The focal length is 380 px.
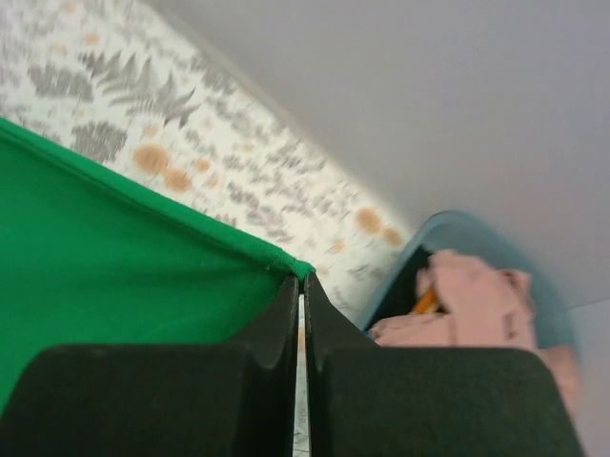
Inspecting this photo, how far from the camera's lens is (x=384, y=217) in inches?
21.18

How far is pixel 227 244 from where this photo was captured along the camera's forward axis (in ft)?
0.510

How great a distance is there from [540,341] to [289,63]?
494 millimetres

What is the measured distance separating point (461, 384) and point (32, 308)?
0.665ft

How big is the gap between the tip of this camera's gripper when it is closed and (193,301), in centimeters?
5.2

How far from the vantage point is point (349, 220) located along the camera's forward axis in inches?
20.17

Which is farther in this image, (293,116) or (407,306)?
(293,116)

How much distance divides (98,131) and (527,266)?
0.563 metres

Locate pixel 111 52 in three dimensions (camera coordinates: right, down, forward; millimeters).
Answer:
(-253, -234, 482)

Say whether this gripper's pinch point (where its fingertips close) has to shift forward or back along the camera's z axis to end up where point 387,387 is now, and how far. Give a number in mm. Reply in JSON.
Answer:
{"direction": "back", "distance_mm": 117}

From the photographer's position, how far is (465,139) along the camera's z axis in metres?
0.440

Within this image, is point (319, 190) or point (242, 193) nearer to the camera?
point (242, 193)

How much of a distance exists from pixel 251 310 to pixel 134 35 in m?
0.511

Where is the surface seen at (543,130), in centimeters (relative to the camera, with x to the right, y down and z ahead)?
(24.9, -10.7, 38.8)

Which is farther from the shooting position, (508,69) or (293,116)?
(293,116)

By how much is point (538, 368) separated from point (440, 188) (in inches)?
19.78

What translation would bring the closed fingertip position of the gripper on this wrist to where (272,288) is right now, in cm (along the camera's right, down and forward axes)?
(-1.2, 0.4, 0.2)

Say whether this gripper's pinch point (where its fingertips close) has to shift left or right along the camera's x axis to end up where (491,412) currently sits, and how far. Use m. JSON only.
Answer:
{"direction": "right", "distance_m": 0.017}

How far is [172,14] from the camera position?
55.3 cm

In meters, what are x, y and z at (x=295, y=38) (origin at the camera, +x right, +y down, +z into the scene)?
(-0.012, -0.251, 0.480)

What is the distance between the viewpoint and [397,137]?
490mm

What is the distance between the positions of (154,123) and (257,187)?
14.9 centimetres

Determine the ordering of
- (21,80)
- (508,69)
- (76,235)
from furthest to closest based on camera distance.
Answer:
(21,80), (508,69), (76,235)

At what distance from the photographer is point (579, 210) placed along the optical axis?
0.418 meters

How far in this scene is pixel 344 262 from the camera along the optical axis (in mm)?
481

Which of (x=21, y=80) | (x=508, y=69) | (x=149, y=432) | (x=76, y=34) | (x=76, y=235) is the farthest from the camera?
(x=76, y=34)

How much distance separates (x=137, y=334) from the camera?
17.0 centimetres
